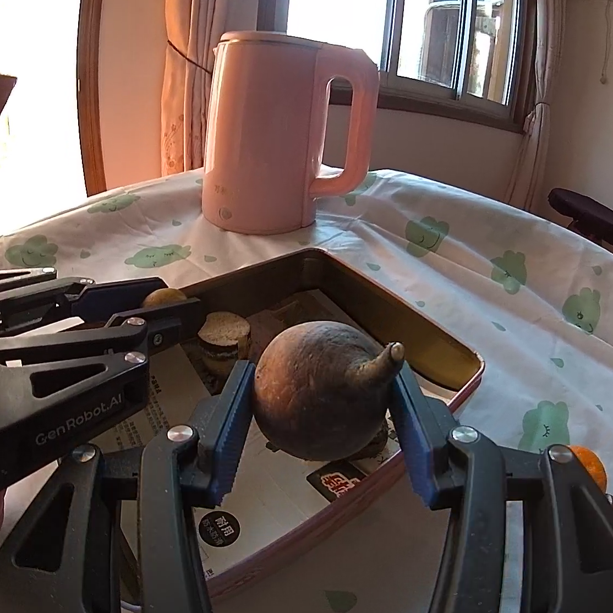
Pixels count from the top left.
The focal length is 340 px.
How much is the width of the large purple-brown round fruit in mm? Approximately 42 mm.
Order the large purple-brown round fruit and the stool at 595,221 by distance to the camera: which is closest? The large purple-brown round fruit.
